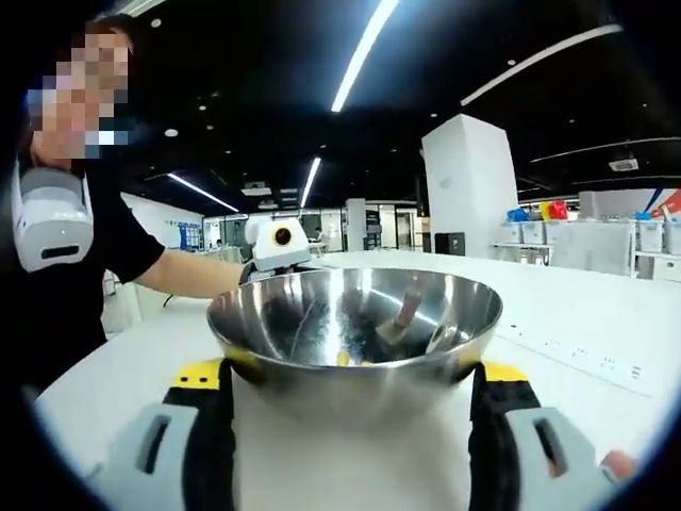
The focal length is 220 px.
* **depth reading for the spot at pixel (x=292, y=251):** 28.9 centimeters
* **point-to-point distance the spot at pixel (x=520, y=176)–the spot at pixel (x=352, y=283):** 614.9 centimeters
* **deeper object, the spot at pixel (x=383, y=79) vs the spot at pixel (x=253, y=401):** The spot at pixel (x=383, y=79)
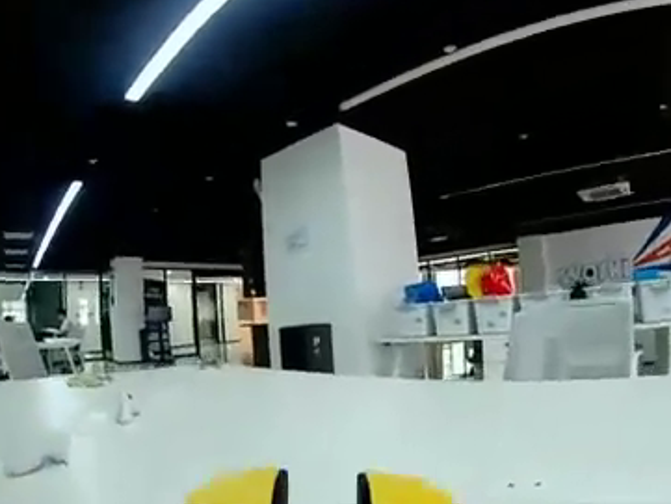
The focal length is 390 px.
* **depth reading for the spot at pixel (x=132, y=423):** 73.0 centimeters
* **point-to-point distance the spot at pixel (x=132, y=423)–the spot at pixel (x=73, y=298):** 645.7 centimeters
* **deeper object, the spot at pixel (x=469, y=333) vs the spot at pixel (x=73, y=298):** The spot at pixel (x=73, y=298)
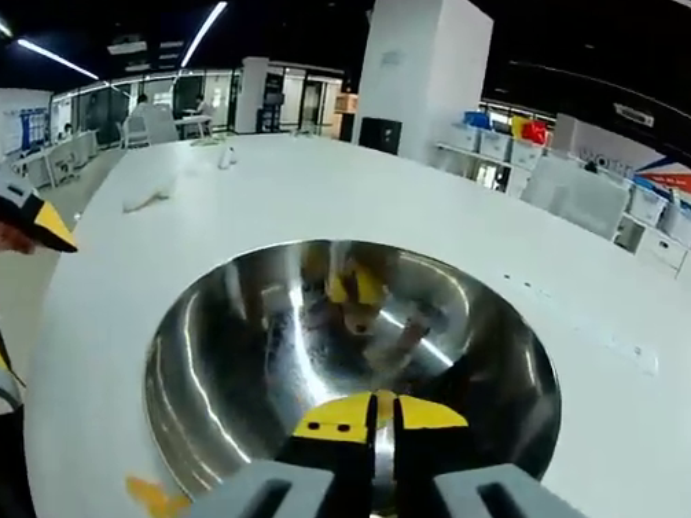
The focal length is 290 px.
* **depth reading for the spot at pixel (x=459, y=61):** 231.0 centimeters
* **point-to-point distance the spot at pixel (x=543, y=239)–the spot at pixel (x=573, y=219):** 72.7 centimeters
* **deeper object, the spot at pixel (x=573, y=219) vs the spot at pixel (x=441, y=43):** The spot at pixel (x=441, y=43)
